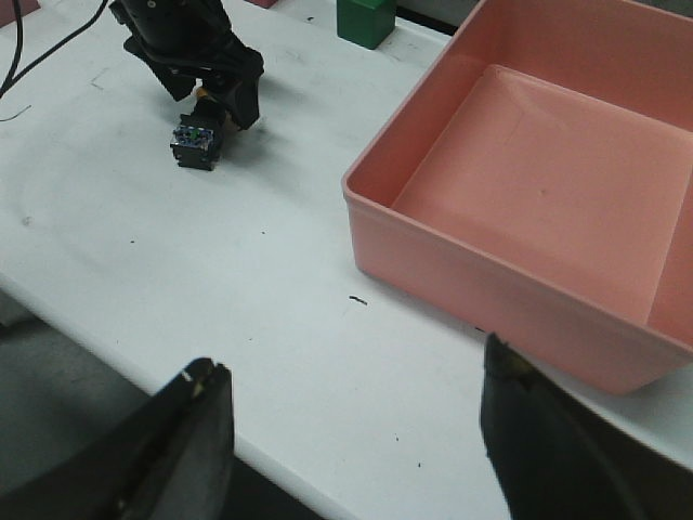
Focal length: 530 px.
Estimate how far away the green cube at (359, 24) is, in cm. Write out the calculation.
Actual size ≈ 6.1 cm
Edges: (338, 24), (393, 24)
Size in pixels = 393 − 338 = 55 px
Distance from the camera = focal length × actual size / size in pixels = 530 × 6.1 / 55 = 58.8 cm
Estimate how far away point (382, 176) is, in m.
0.411
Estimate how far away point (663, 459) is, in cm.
7.2
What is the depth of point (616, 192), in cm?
47.5
